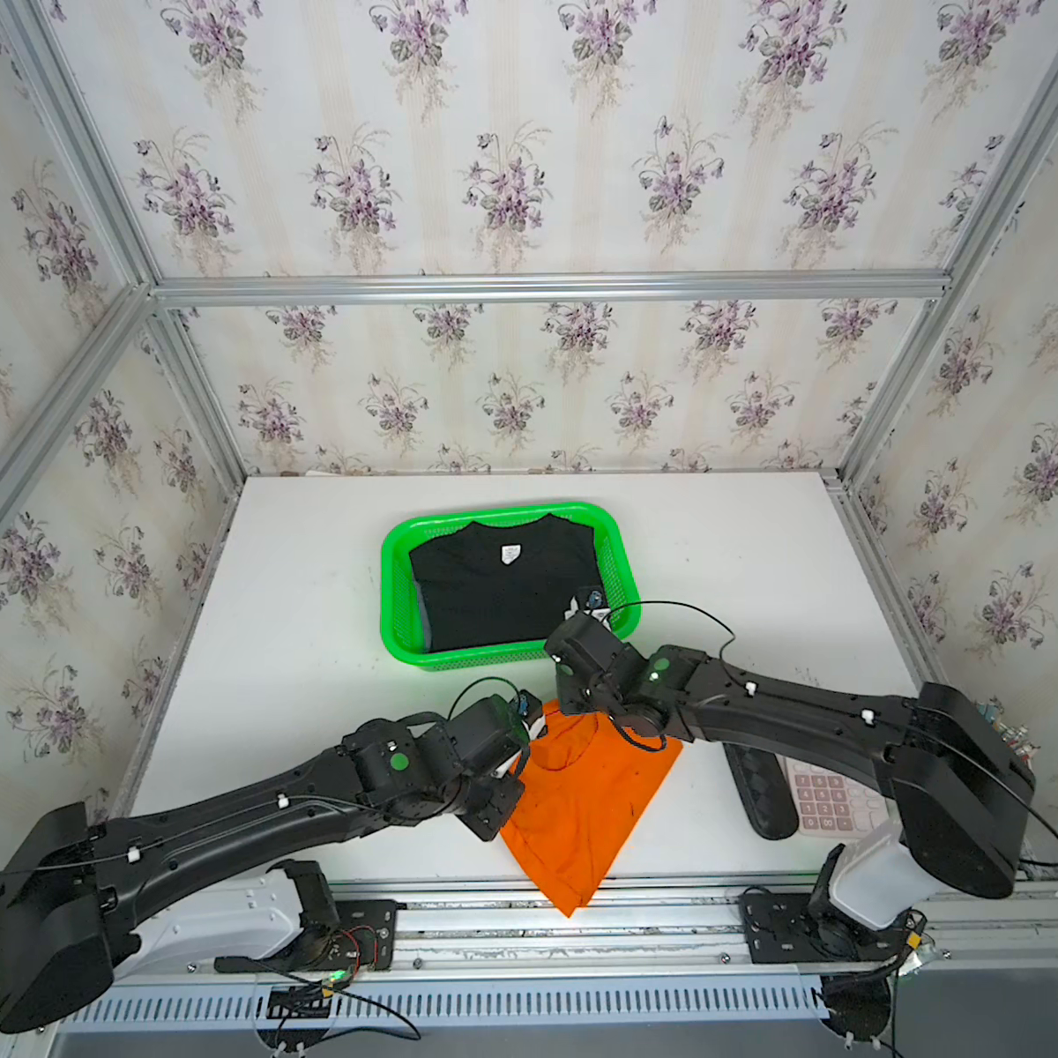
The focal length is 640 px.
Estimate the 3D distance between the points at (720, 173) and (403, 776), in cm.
85.7
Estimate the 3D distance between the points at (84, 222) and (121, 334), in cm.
14.6
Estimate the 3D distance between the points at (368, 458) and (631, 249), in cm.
60.9
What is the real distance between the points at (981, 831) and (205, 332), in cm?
116.3
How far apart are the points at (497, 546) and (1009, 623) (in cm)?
74.7
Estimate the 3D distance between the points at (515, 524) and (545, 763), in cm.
38.5
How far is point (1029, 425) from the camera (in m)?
0.860
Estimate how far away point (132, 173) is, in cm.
85.7
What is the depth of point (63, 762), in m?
0.813
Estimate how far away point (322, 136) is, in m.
0.835
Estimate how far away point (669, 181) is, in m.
0.886
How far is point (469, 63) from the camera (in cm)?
78.1
